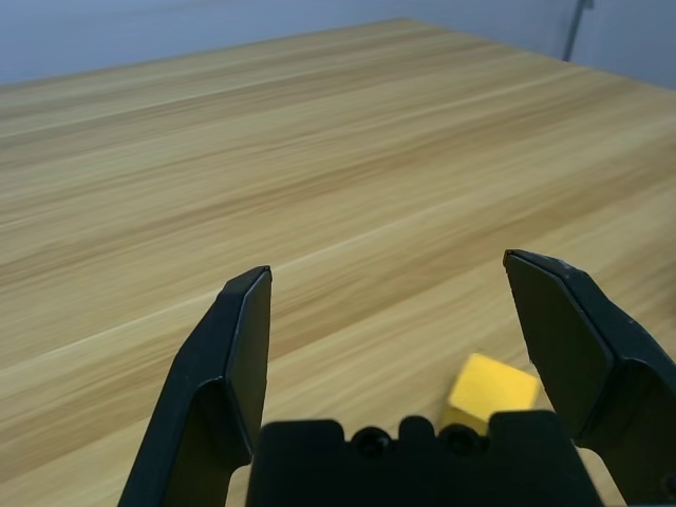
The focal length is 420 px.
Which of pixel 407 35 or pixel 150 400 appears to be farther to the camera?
pixel 407 35

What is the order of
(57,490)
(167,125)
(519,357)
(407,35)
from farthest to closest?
(407,35) → (167,125) → (519,357) → (57,490)

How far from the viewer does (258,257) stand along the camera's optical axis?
34.5cm

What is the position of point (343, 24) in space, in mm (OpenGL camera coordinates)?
(10, 487, -881)

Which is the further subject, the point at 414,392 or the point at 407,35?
the point at 407,35

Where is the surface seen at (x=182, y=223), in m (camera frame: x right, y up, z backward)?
(-0.143, 0.029, -0.380)

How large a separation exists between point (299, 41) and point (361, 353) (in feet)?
2.369

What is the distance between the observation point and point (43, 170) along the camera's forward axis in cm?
45.7

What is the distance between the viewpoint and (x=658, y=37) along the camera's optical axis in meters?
1.198

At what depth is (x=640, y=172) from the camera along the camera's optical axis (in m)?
0.468

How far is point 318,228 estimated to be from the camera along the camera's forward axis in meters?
0.378

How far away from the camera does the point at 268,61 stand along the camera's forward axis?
728 mm

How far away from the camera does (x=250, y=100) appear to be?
592mm

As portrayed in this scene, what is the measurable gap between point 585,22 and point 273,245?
1.429 metres

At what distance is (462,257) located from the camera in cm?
36.5

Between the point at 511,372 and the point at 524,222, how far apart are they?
0.219m

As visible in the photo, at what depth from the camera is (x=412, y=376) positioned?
0.890ft

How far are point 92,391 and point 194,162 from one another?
0.281 m

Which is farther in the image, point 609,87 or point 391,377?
point 609,87

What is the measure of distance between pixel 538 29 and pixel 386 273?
4.016ft

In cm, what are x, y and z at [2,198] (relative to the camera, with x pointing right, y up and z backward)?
(-33.8, 5.7, -41.6)

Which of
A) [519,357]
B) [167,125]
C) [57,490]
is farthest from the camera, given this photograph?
[167,125]

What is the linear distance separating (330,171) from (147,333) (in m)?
0.249
